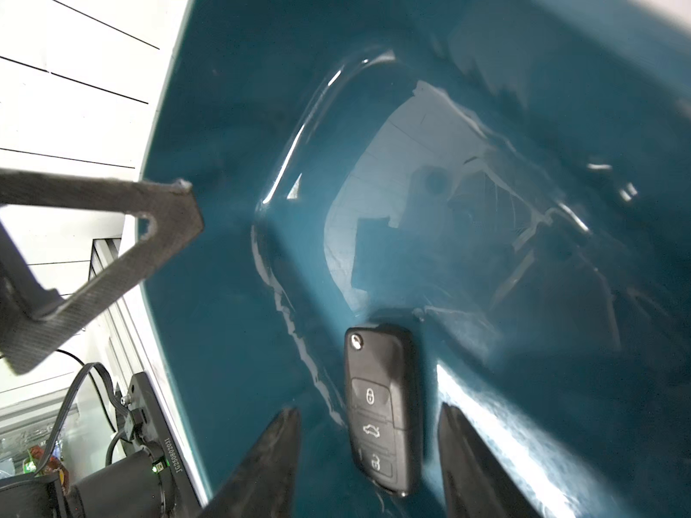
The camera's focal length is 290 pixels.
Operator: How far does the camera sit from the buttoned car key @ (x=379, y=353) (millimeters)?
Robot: I'd estimate 120 mm.
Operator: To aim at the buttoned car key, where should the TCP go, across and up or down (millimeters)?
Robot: 4 mm right and 1 mm up should do it.
